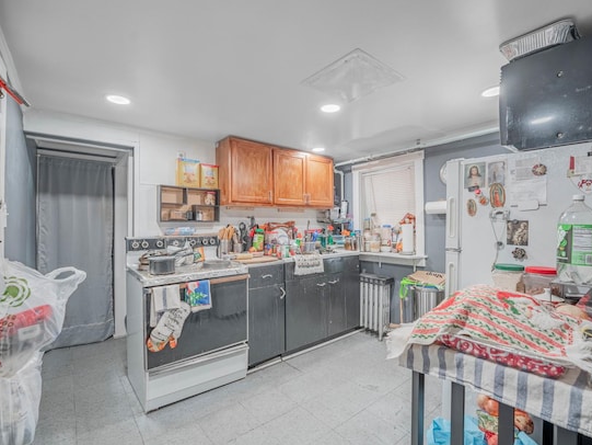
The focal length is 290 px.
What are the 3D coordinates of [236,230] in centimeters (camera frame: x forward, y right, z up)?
(331, -67, -10)

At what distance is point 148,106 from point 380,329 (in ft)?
10.6

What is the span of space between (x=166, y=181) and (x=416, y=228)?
112 inches

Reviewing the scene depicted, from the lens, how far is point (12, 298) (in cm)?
114

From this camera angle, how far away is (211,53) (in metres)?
1.63

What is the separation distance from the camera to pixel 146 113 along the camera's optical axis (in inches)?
98.5

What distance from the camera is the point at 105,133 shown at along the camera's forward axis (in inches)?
107

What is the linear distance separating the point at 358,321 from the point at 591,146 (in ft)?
9.17

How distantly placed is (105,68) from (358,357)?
310cm

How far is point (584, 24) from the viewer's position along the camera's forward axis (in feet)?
4.51

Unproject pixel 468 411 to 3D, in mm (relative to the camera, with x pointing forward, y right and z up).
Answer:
(1333, 803, -876)

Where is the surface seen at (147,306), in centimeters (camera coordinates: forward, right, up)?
(203, -104, -59)

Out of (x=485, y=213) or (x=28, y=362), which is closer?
(x=28, y=362)

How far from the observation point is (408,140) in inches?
132

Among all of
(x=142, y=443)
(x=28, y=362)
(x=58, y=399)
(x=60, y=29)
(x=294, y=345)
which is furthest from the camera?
(x=294, y=345)

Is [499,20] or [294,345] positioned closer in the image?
[499,20]

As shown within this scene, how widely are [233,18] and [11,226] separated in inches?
82.3

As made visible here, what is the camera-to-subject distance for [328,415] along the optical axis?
200 centimetres

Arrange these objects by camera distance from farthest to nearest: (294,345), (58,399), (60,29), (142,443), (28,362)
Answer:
(294,345)
(58,399)
(142,443)
(60,29)
(28,362)

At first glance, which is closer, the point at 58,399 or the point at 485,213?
the point at 485,213

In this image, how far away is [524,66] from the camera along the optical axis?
1.52 meters

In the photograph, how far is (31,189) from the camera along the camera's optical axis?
283 centimetres

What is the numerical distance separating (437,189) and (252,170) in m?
2.06
